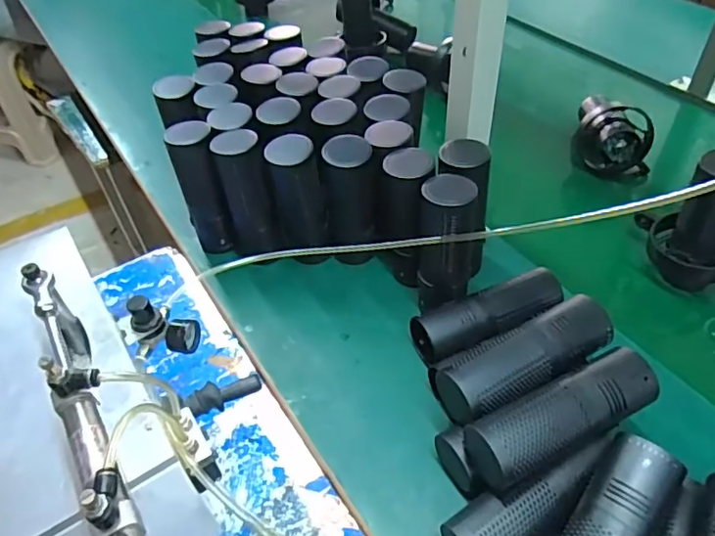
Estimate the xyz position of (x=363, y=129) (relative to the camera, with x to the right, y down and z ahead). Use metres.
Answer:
(0.007, -0.159, 0.633)

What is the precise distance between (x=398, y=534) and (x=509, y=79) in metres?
0.89

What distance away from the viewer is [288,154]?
1.970ft

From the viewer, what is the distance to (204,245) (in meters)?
0.73

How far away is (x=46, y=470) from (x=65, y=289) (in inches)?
6.18

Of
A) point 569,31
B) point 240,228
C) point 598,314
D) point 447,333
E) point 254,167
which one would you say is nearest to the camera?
point 598,314

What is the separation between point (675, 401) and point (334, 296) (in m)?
0.38

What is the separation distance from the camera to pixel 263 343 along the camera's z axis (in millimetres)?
627

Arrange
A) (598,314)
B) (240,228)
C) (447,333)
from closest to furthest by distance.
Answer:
(598,314) → (447,333) → (240,228)

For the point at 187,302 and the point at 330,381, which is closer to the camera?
the point at 330,381

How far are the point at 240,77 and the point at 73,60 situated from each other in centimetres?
60.5

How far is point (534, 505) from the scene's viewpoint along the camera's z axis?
44.4 centimetres

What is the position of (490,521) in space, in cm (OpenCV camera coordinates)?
(10.4, 19.9, 43.2)

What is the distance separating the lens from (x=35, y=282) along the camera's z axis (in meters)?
0.43

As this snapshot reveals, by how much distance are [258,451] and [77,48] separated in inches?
40.01

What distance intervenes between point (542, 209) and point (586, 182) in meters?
0.08

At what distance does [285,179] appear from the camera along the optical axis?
0.62 metres

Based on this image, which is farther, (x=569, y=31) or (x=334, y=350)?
(x=569, y=31)

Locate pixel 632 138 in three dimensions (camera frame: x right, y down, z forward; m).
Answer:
(0.376, -0.178, 0.755)

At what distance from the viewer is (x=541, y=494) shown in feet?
1.47

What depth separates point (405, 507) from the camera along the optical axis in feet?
1.61

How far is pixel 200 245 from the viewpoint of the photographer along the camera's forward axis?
0.74 m

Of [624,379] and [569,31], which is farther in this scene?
[569,31]
